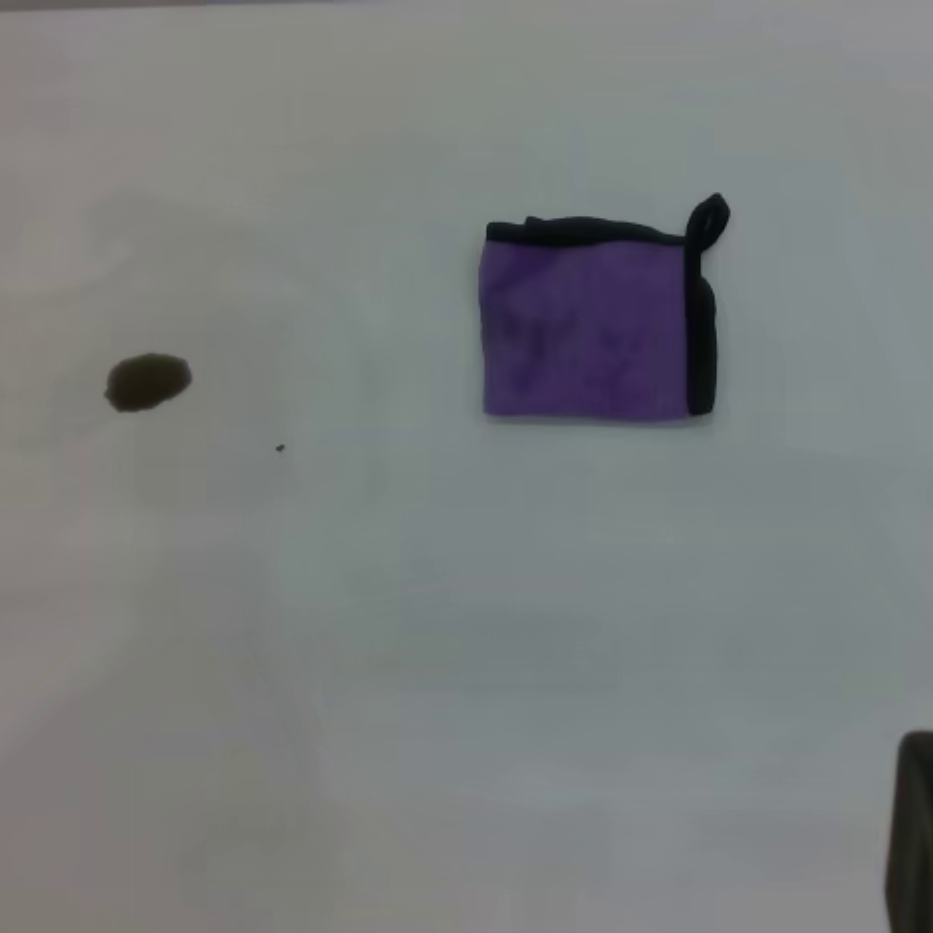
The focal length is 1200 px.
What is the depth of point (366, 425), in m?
0.584
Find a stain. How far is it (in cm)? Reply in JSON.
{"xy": [143, 382], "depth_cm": 60.5}
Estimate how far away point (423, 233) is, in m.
0.644
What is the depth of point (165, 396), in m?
0.600
